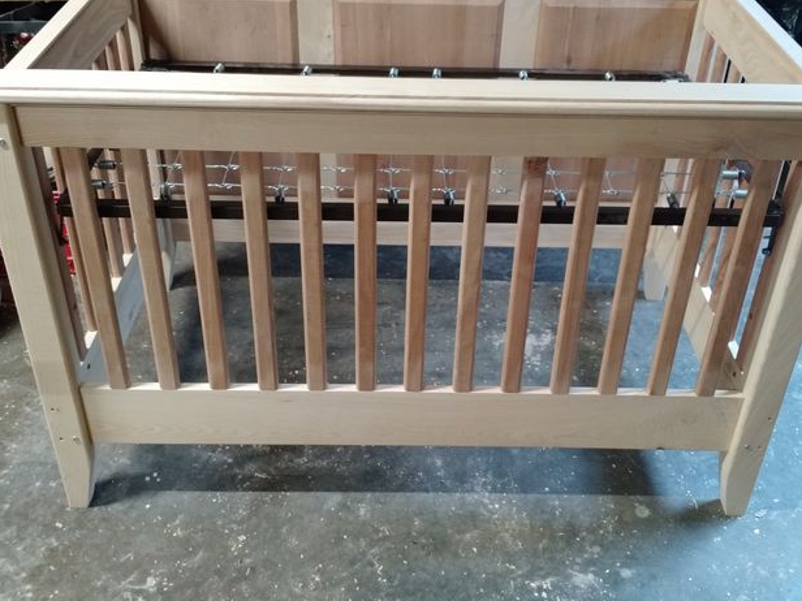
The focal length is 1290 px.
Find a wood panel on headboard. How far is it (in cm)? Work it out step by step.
Location: (220, 26)
Edges: (142, 21), (297, 30)
Size in pixels = √((297 − 142)² + (30 − 21)²) = 155 px
Real size ≈ 35.5 cm
Distance = focal length × real size / size in pixels = 1290 × 35.5 / 155 = 295.5 cm
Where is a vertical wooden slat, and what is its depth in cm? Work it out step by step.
Location: (94, 264)
Edges: (70, 147), (120, 387)
Size in pixels = √((120 − 70)² + (387 − 147)²) = 245 px
Real size ≈ 45.5 cm
Distance = focal length × real size / size in pixels = 1290 × 45.5 / 245 = 239.6 cm
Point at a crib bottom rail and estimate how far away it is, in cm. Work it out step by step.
Location: (409, 419)
Edges: (86, 414), (732, 419)
Size in pixels = √((732 − 86)² + (419 − 414)²) = 646 px
Real size ≈ 129.2 cm
Distance = focal length × real size / size in pixels = 1290 × 129.2 / 646 = 258.0 cm
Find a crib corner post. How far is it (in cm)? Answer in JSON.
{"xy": [35, 286], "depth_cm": 238.3}
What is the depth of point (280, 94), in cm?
221.2
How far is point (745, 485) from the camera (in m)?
2.62
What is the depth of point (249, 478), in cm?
270.3
